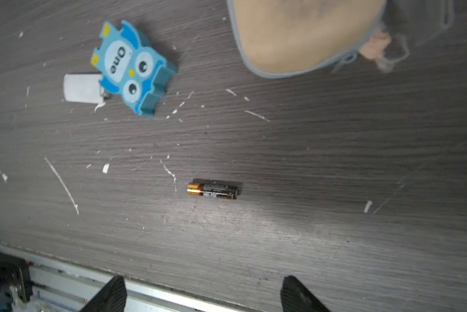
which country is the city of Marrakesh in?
Morocco
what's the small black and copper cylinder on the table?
It's a small battery, lying on its side.
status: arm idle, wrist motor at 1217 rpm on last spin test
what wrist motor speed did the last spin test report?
1217 rpm
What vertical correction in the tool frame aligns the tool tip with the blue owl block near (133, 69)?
8.4 cm up
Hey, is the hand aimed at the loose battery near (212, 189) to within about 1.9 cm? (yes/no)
Yes
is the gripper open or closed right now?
It's open, with a wide gap between the two dark fingertips.
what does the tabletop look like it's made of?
It looks like dark grey wood or a wood-grain laminate.
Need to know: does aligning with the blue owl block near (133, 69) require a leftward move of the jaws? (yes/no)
Yes
